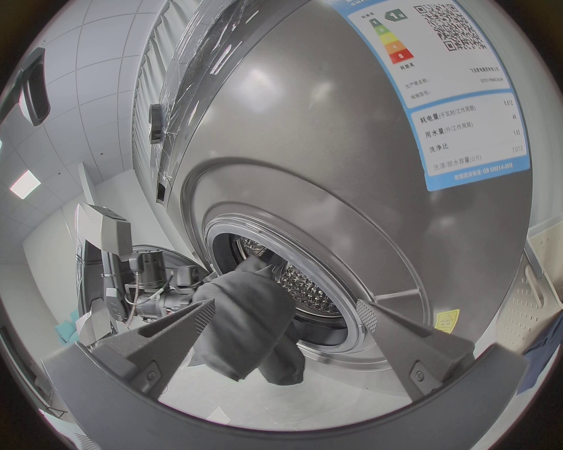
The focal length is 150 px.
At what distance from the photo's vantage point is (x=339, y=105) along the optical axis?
5.8cm

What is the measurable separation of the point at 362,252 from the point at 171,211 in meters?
0.40

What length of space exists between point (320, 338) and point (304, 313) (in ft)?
0.30

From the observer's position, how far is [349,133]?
0.06 metres

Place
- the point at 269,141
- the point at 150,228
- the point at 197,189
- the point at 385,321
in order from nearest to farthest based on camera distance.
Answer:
the point at 385,321 → the point at 269,141 → the point at 197,189 → the point at 150,228

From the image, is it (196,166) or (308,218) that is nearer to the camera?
(308,218)

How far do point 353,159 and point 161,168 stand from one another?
0.28 metres

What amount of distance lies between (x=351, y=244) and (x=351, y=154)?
0.06m

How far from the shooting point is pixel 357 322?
0.448 ft

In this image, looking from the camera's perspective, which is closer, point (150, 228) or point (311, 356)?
point (311, 356)

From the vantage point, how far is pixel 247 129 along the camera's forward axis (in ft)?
0.30

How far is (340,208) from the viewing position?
9.1 centimetres

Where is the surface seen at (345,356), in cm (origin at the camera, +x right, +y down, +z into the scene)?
(11.8, 24.4, 21.4)

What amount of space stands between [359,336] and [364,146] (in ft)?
0.66

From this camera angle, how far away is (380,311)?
0.07 m

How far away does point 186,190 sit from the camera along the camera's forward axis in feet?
0.69

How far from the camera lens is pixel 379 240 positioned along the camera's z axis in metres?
0.08

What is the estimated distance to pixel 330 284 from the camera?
12.9 centimetres

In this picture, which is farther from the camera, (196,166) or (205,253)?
(205,253)

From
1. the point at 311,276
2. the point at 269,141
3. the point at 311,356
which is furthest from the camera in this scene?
the point at 311,356

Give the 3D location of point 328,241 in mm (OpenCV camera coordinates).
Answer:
(36, 13, 115)

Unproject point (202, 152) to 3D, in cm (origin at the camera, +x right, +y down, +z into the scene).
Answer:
(-8.0, -7.2, 13.3)

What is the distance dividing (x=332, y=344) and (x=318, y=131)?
12.30 inches
